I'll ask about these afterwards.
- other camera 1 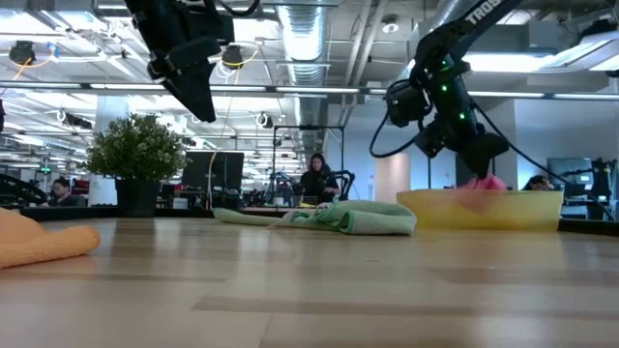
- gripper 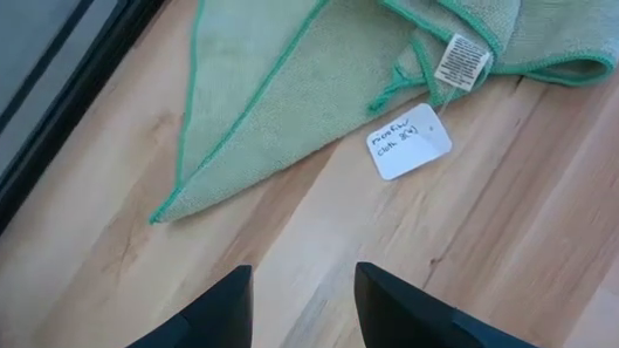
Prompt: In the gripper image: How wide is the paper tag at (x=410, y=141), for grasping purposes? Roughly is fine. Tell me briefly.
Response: roughly 2in

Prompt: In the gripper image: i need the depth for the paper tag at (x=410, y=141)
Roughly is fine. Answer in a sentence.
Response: That's 10in.

